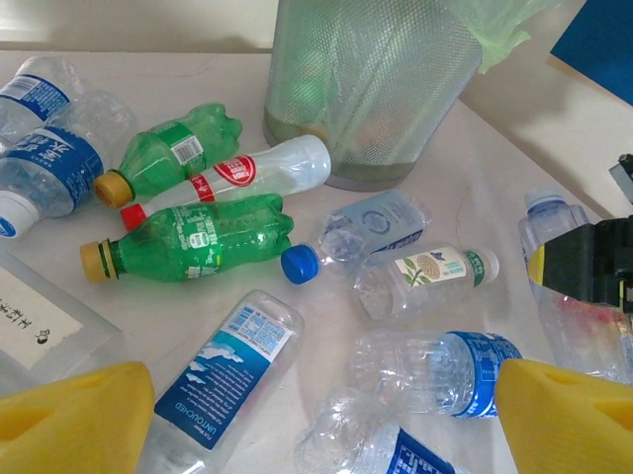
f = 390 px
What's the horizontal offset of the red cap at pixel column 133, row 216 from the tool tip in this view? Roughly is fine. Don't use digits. Left by six inches.
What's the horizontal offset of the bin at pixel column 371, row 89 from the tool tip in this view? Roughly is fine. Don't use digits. Right by two inches.
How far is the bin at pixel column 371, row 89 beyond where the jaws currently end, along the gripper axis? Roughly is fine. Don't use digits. Thirteen inches.
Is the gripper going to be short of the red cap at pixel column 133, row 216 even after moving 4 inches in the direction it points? Yes.
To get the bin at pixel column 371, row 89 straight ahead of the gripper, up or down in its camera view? Up.
